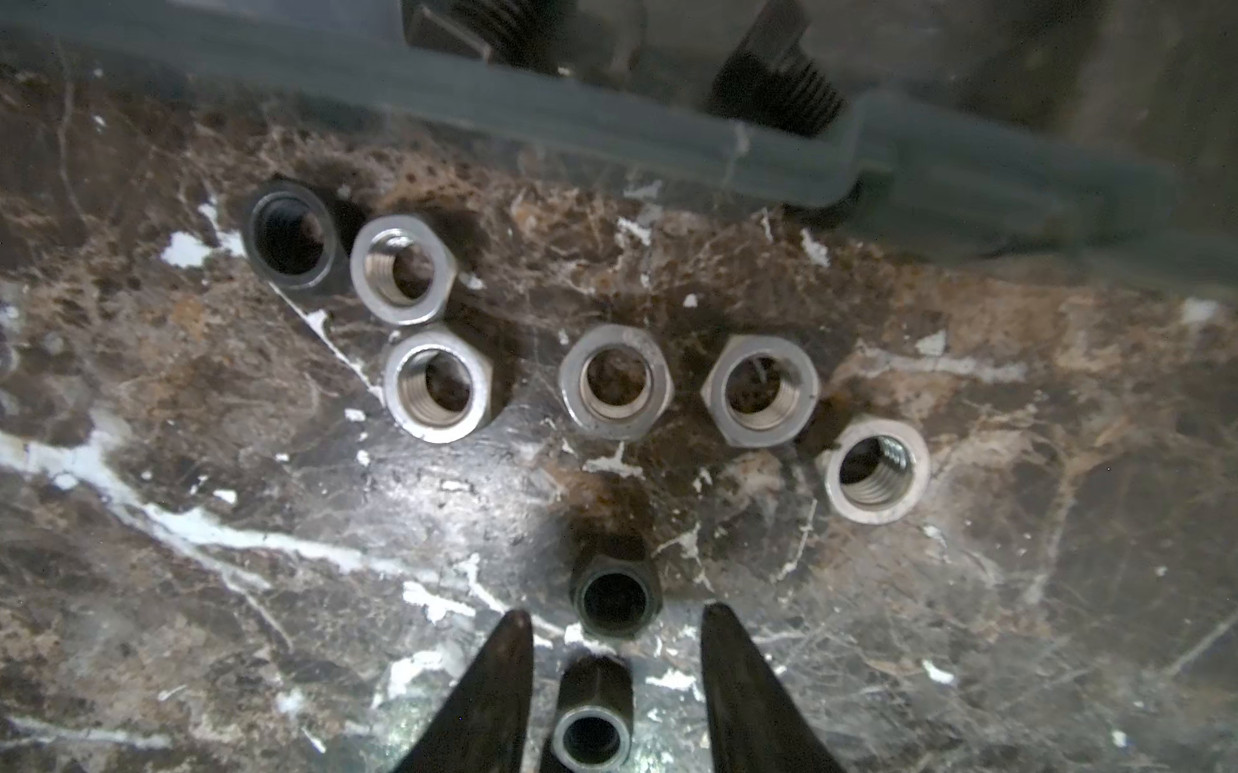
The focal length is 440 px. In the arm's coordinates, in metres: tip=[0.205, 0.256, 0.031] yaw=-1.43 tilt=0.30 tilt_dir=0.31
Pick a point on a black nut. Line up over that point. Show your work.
Black nut: at (616, 589)
Where the gripper would land: (617, 591)
Offset right in the picture ≈ 0.000 m
Offset up in the picture ≈ 0.000 m
Picture right, in the arm's axes = (cos(yaw), sin(yaw)) = (cos(-1.43), sin(-1.43)) = (0.140, -0.990)
Picture up, in the arm's axes = (-sin(yaw), cos(yaw)) = (0.990, 0.140)
Move = offset right × picture right + offset up × picture up = 0.000 × (0.140, -0.990) + 0.000 × (0.990, 0.140) = (0.000, 0.000) m
Goal = tip + move = (0.205, 0.256) + (0.000, 0.000) = (0.205, 0.256) m
Distance to move = √(0.000² + 0.000²) = 0.000 m
Lined up before moving (within 0.02 m)? 0.000 < 0.02, so yes
